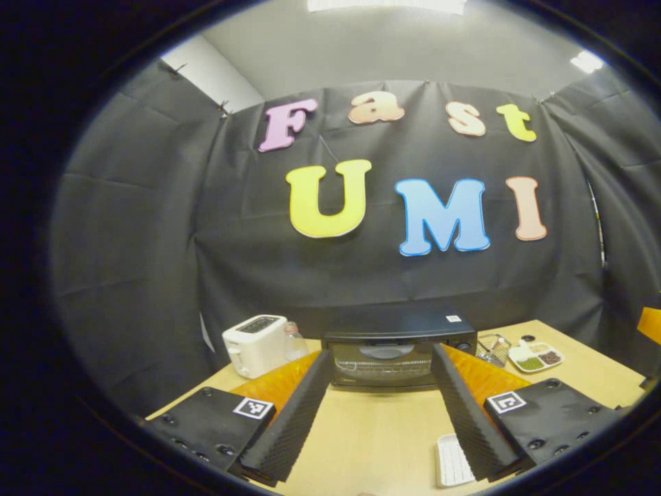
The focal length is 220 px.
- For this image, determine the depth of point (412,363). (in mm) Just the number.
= 414
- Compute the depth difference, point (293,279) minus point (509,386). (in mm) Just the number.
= 808
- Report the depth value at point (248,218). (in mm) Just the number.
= 904
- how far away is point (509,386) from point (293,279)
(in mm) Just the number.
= 842
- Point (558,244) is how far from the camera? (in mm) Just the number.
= 599
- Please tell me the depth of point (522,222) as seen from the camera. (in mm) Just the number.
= 663
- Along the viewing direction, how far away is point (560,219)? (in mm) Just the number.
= 597
